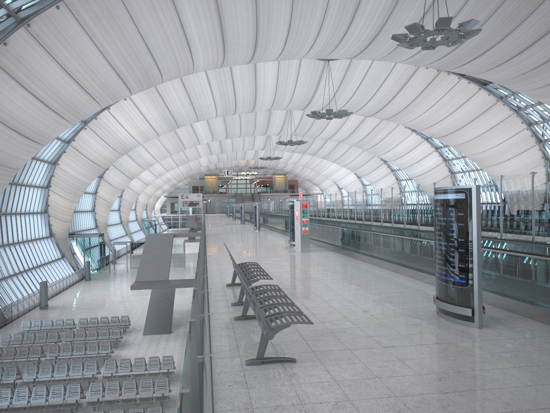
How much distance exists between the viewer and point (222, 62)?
101 feet

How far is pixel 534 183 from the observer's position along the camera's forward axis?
8943 mm

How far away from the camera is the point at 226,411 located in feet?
12.7

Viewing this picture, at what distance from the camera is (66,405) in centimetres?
1525

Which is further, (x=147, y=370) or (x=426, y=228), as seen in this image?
(x=147, y=370)

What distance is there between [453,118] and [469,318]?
150 ft

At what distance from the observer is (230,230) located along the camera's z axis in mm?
32877

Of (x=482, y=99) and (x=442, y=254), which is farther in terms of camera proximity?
(x=482, y=99)

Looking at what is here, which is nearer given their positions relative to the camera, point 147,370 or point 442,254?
point 442,254

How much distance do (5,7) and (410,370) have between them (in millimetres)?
22095

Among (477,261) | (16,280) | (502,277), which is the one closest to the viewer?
(477,261)

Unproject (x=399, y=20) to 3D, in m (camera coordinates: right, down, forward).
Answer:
(7.32, -10.92, 27.94)

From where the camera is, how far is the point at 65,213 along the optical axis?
4513 cm

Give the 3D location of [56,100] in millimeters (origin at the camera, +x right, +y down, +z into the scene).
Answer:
(-11921, -5792, 26006)

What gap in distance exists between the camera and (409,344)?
5.60 meters

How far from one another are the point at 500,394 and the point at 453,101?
46250 mm

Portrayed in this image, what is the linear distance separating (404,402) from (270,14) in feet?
82.9

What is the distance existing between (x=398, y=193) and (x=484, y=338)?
32.0 ft

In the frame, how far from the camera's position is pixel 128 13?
76.7 ft

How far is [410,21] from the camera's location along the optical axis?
28084 millimetres

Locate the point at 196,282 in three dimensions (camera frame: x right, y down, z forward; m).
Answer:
(-0.72, 0.70, 4.38)

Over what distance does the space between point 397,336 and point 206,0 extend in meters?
22.5

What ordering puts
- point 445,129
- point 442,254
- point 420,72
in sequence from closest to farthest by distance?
point 442,254, point 420,72, point 445,129
